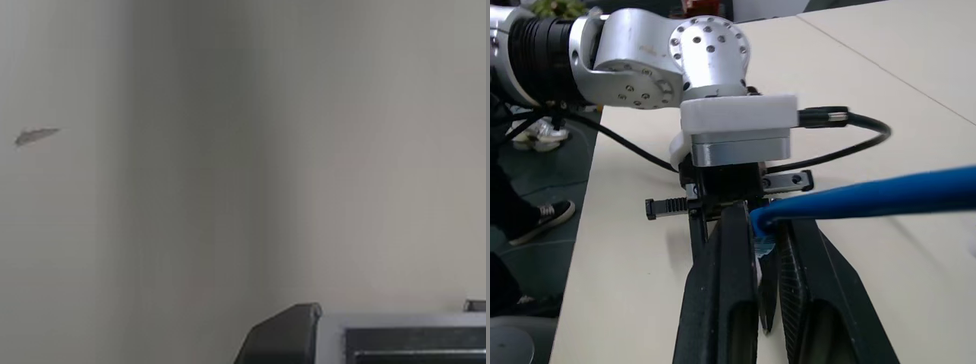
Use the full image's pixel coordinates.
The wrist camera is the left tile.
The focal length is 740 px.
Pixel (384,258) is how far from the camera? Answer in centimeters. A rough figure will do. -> 11 cm
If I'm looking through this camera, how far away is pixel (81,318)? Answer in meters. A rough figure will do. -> 0.11 m
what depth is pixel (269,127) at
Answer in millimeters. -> 125 mm
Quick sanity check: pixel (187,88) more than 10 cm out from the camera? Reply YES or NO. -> YES
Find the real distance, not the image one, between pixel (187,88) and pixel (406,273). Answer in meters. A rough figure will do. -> 0.05 m
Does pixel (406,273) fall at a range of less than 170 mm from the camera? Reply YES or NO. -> YES
